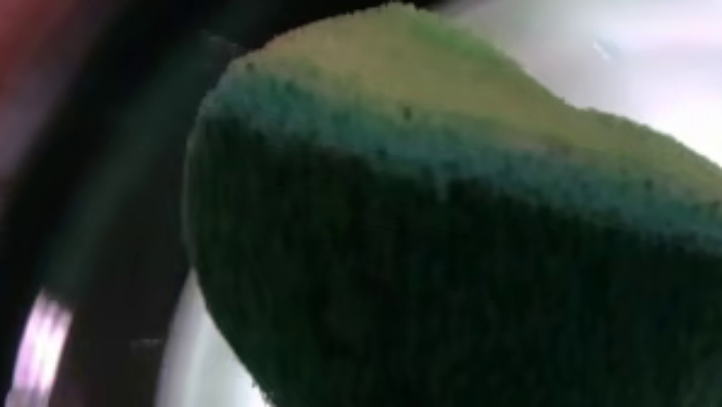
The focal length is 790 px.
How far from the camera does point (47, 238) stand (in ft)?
0.523

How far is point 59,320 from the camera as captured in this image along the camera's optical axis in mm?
162

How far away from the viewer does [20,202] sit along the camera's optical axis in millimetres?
158

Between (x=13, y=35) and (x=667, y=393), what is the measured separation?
136 millimetres

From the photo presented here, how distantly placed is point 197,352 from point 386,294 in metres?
0.100

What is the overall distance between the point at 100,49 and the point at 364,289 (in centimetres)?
10.1

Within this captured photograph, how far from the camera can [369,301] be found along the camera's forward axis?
7.0 centimetres

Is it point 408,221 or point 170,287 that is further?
point 170,287

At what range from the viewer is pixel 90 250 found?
159 millimetres

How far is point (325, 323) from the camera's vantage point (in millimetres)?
72

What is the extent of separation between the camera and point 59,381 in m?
0.164

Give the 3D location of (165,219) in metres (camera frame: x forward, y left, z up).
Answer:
(0.157, 0.036, -0.003)

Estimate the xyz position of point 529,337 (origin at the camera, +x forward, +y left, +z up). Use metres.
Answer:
(0.066, -0.015, -0.012)

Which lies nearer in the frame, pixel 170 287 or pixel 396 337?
pixel 396 337

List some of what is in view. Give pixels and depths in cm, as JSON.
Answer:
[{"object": "green sponge", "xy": [502, 323], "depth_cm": 6.7}]

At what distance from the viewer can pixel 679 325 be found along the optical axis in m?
0.065

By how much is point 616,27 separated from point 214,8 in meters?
0.074
